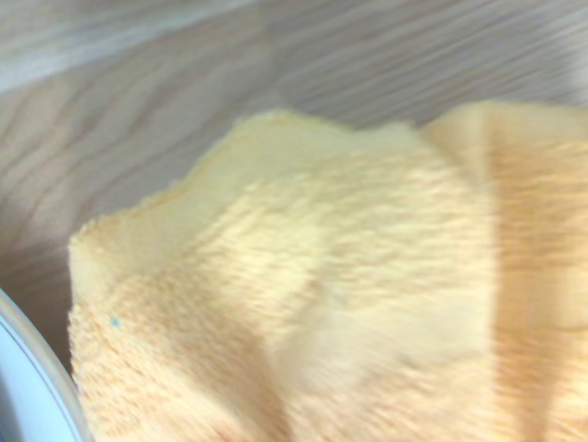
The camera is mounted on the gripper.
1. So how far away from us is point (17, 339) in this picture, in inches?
approx. 6.2 inches
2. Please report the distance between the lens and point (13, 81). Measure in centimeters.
approx. 18.9 centimeters
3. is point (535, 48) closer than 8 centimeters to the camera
no
